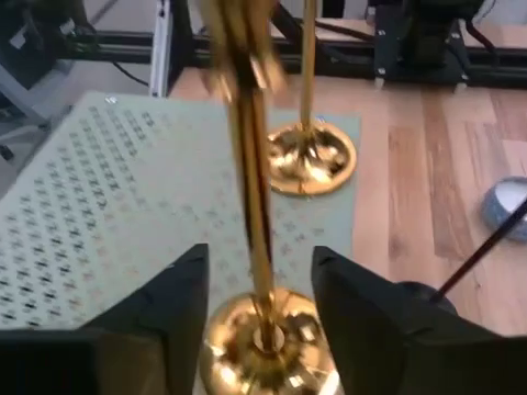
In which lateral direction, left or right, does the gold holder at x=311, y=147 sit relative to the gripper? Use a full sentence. Aligning the TCP with the gold holder at x=311, y=147 requires a shift to the right.
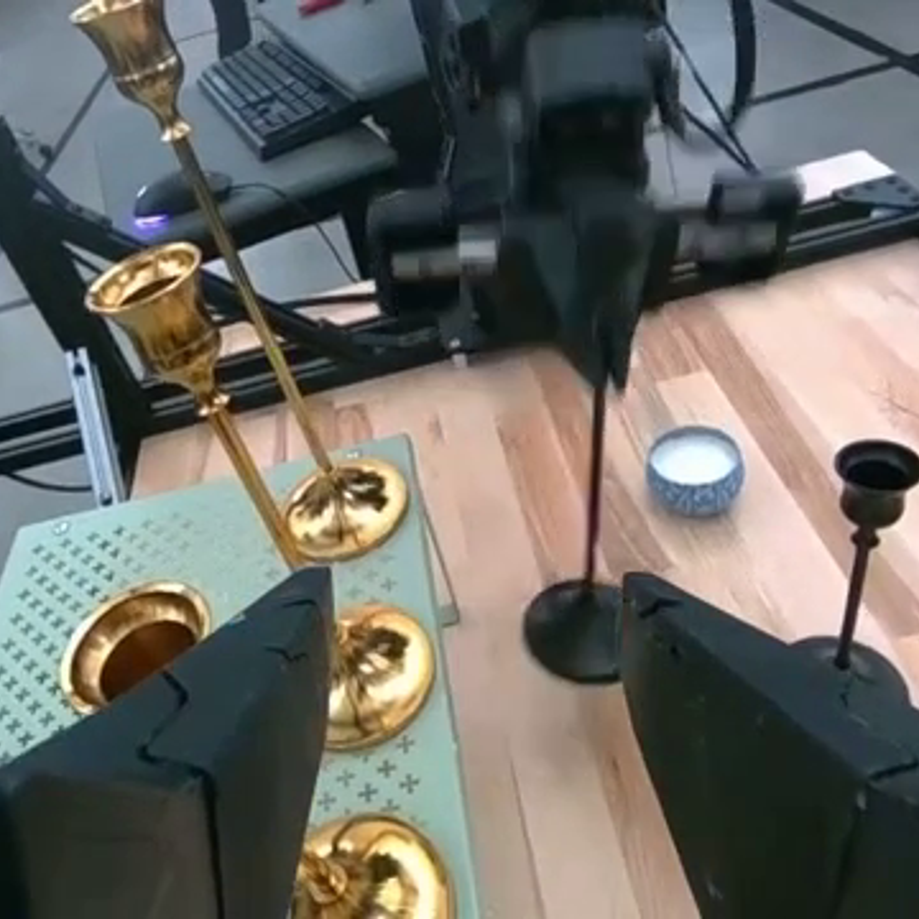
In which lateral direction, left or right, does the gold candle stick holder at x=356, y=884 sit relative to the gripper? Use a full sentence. Aligning the TCP with the gold candle stick holder at x=356, y=884 requires a shift to the left.
